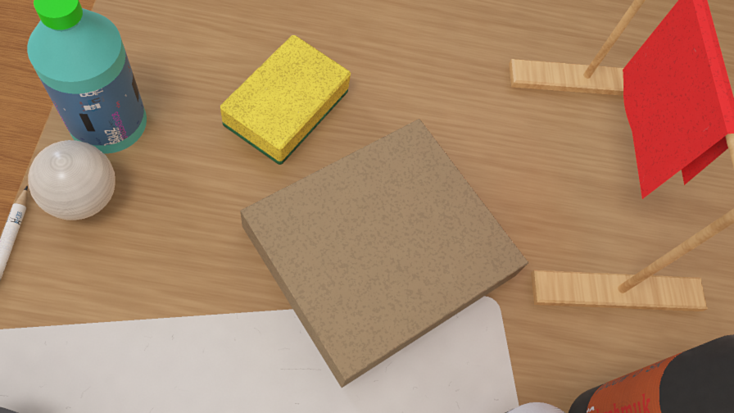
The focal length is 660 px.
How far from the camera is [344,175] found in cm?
58.4

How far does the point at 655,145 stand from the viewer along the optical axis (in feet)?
1.757

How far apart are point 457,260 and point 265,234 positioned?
163 mm

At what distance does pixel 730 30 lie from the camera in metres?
0.766

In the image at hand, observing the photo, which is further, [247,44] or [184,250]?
[247,44]

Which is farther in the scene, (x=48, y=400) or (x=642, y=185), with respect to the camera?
(x=642, y=185)

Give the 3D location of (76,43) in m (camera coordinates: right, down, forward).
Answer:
(-0.216, -0.121, 0.494)

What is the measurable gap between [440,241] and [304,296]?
126mm

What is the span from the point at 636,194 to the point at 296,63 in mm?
357

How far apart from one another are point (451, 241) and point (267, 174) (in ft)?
0.598

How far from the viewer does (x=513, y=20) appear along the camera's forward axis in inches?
28.86

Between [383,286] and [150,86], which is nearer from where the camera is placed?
[383,286]

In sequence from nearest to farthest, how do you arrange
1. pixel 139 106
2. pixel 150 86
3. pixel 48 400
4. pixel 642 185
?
1. pixel 48 400
2. pixel 642 185
3. pixel 139 106
4. pixel 150 86

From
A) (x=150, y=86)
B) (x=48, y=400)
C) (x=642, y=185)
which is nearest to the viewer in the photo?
(x=48, y=400)

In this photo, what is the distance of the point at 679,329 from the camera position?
0.603 metres

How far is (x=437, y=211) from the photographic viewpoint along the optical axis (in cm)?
58.0

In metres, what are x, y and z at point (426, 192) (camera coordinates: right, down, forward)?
(0.052, -0.013, 0.587)

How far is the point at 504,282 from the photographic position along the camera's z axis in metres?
0.590

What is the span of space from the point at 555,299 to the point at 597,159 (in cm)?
16.7

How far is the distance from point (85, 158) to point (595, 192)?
0.467m

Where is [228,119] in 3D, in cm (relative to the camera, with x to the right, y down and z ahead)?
(-12.7, -8.0, 61.2)

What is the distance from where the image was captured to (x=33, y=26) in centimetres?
145.1

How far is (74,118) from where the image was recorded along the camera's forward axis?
0.554 meters
